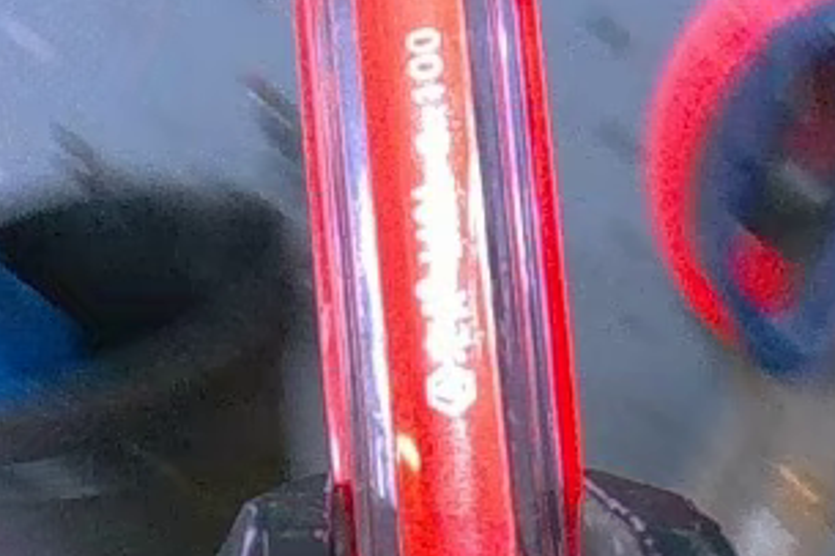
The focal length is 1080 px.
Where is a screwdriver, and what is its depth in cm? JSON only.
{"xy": [425, 110], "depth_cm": 9.3}
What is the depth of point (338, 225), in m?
0.10
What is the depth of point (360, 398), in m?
0.10
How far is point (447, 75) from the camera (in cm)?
9.4
